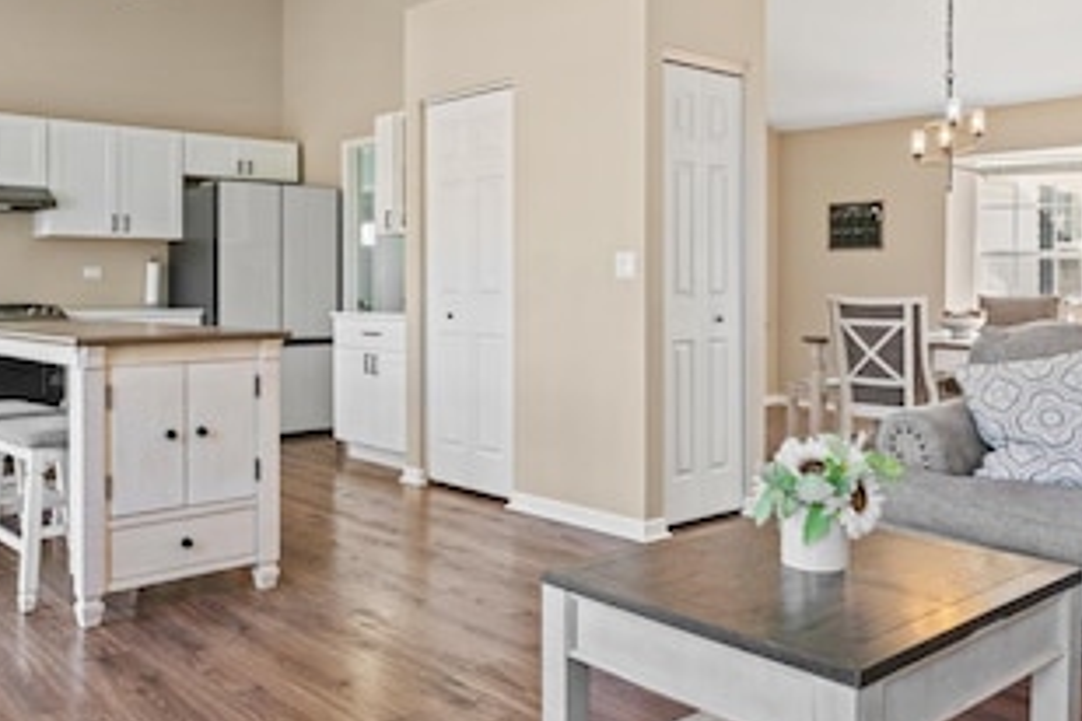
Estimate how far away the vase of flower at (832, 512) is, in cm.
207.0
